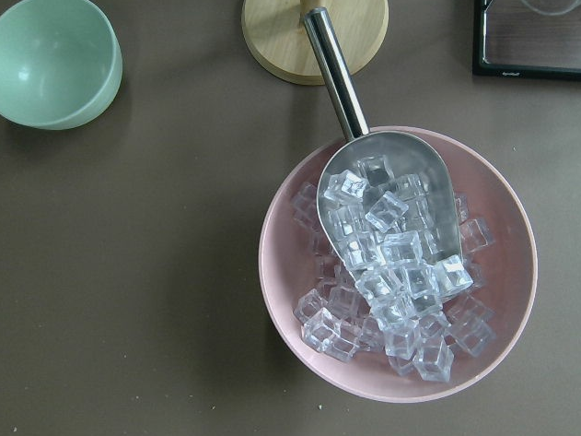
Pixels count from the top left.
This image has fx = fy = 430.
How far off is point (187, 344) from whoever took this picture? No need to be exact.
Answer:
The depth is 402 millimetres.
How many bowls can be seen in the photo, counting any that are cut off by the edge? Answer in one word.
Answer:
Two
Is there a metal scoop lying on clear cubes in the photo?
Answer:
Yes, a metal scoop is lying on a pile of clear cubes.
How do point (6, 282) and point (449, 267) compare, which is closer to the camera?
Answer:
It's point (449, 267).
What's the camera depth reading for the pink ice bowl located at (511, 274)? No need to be exact.
Answer:
Looks like 320 millimetres.
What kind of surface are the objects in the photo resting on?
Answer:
They are resting on a plain, dark grey-brown surface.
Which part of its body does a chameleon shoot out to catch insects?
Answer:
Its long, sticky tongue
Distance of point (223, 395) from the lens? No need to be exact.
Answer:
Its depth is about 393 millimetres.
